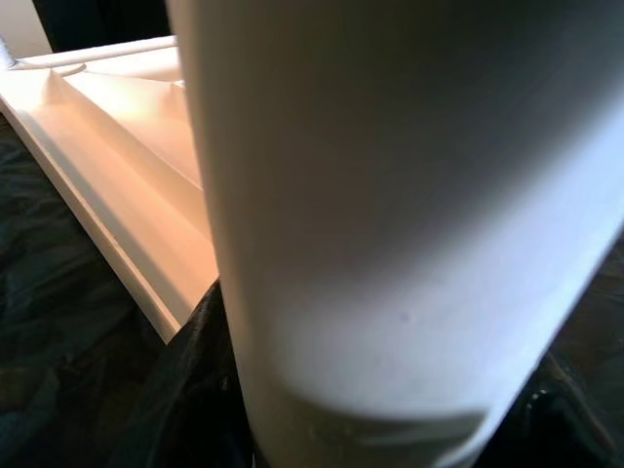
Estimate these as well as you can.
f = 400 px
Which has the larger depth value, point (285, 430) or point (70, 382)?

point (70, 382)

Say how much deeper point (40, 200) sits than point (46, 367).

91 mm

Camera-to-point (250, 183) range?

53 mm

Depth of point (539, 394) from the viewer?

59 mm

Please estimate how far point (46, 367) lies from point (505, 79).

166 mm

